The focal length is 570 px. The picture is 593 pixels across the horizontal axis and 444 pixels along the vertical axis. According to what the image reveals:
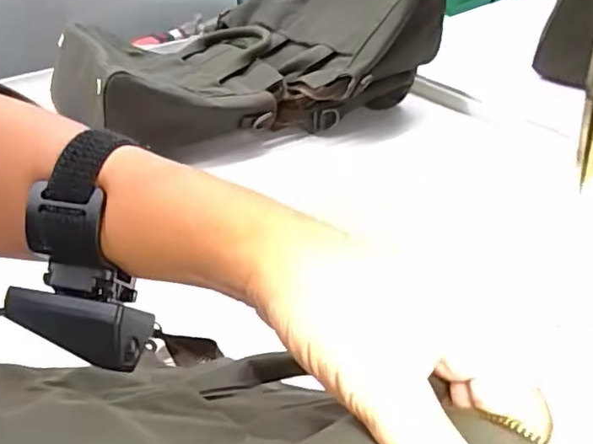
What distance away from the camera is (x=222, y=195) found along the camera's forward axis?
23.3 cm

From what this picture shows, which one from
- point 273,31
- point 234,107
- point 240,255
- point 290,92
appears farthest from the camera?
point 273,31

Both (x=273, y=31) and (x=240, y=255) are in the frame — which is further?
(x=273, y=31)

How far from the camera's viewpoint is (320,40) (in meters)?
0.708

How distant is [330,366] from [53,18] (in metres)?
1.112

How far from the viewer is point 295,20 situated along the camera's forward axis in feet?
2.510

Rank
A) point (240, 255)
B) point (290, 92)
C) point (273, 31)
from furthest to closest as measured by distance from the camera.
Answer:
1. point (273, 31)
2. point (290, 92)
3. point (240, 255)

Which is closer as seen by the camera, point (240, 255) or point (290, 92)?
point (240, 255)

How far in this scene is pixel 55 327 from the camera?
259 millimetres

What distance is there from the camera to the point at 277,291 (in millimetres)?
218

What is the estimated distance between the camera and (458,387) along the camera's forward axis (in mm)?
242

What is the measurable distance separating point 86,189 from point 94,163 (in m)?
0.012

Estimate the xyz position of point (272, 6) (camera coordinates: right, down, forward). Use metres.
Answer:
(-0.034, -0.301, 0.785)

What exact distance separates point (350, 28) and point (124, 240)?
52.2cm

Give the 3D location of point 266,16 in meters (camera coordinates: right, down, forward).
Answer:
(-0.042, -0.285, 0.779)

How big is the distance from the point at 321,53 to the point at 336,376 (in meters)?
0.537

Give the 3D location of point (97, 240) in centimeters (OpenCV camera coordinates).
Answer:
(-8.7, 0.8, 24.2)

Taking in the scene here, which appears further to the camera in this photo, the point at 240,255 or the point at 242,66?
the point at 242,66

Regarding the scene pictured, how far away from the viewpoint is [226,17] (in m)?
0.802

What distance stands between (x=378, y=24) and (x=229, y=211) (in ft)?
1.583

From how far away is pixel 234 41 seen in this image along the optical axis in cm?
72.9

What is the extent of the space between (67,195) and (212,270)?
0.072 meters

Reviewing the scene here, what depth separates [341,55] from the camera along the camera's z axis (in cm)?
66.3
